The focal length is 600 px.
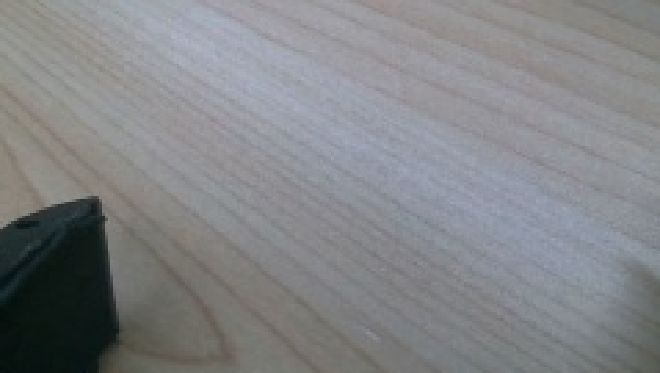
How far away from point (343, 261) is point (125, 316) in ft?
0.121

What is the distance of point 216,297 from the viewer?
0.100 m

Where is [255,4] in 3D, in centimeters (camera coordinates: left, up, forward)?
(1.6, 3.9, 12.7)

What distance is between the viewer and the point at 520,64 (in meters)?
0.119

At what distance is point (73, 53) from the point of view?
0.122m

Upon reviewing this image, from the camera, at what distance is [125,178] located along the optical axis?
0.361ft

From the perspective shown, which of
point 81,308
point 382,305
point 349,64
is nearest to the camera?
point 81,308

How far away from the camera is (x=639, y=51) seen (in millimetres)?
120

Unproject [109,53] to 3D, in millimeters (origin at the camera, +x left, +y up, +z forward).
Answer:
(45, 27, 122)

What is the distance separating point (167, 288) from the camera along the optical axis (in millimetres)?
101

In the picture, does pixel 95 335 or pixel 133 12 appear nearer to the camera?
pixel 95 335

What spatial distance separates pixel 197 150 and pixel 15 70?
42 mm

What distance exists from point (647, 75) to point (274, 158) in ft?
0.250

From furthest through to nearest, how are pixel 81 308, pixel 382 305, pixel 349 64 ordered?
pixel 349 64 > pixel 382 305 > pixel 81 308

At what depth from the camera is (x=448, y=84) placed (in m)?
0.118

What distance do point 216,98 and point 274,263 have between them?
3.6cm

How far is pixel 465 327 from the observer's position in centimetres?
9.8

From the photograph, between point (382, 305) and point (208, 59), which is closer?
point (382, 305)

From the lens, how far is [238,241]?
0.105 m

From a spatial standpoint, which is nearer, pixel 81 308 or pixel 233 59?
pixel 81 308

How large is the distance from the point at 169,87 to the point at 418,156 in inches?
1.98

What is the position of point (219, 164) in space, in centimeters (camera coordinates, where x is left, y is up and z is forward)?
(2.0, 0.4, 11.1)

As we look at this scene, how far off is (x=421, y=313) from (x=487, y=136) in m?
0.036
